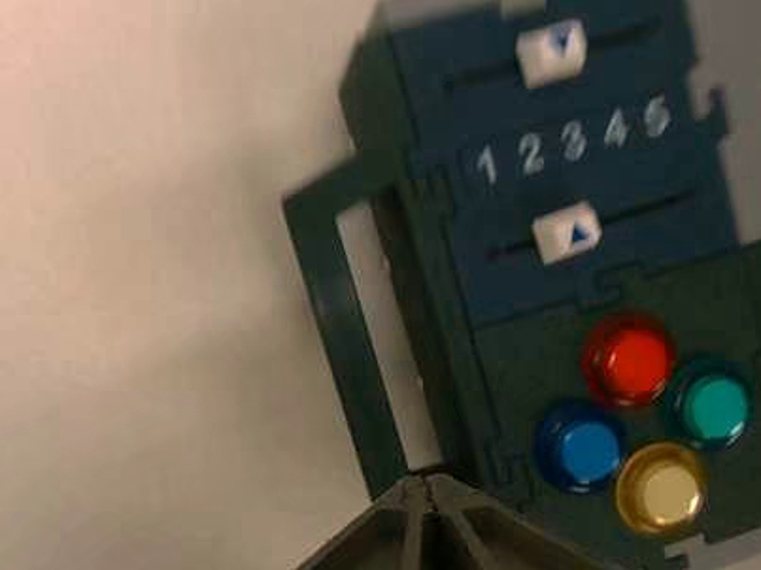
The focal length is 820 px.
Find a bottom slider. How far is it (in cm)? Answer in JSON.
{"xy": [565, 233], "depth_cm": 25.3}
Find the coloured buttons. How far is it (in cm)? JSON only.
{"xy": [624, 363], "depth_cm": 26.7}
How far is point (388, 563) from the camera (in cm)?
10.0
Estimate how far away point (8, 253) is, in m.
0.329
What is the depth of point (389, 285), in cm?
34.4
